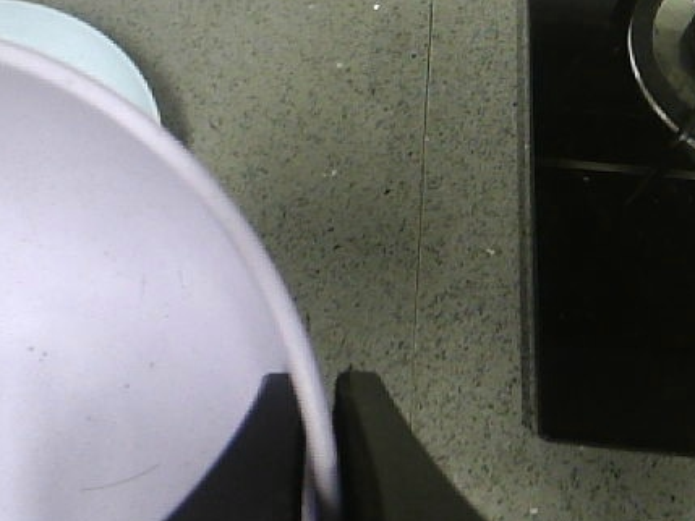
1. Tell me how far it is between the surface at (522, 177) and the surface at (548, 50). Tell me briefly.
approx 0.095 m
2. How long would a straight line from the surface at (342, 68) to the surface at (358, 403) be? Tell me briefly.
Roughly 0.394 m in a straight line.
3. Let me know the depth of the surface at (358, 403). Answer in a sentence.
It's 0.104 m away.
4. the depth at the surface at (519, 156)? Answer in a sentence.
The camera is 0.452 m from the surface at (519, 156).
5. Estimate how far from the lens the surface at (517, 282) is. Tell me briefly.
Looks like 0.417 m.
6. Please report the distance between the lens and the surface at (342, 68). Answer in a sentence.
It's about 0.475 m away.
